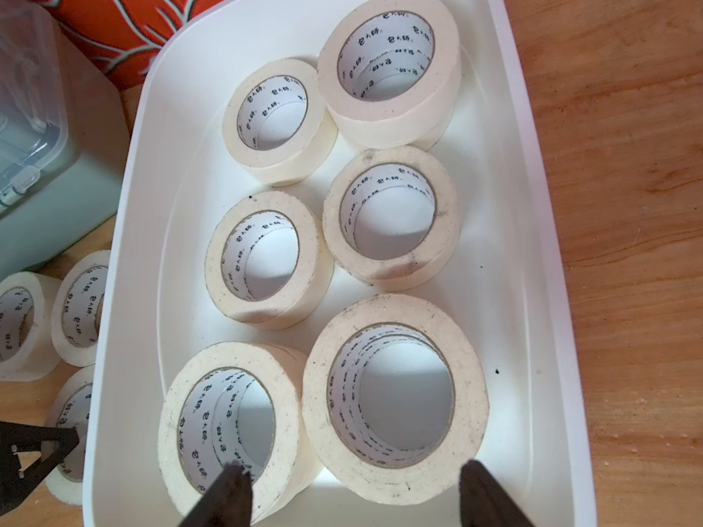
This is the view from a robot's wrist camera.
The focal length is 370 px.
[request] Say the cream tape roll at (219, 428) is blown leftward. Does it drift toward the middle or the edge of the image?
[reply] the edge
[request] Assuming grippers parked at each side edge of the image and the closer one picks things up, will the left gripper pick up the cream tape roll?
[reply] yes
